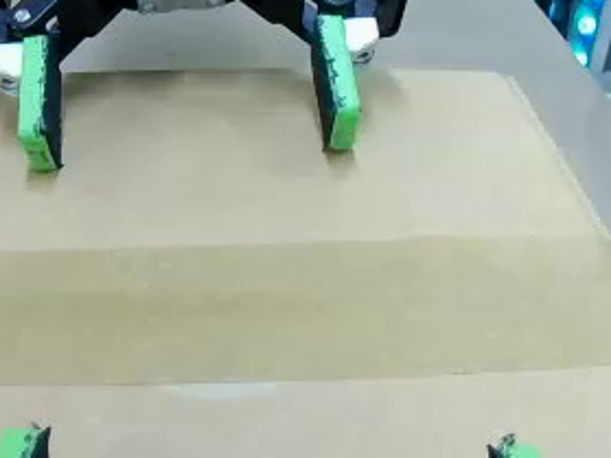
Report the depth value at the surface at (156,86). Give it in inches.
10.7
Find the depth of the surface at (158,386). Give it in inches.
6.5
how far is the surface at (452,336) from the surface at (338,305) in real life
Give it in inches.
1.1
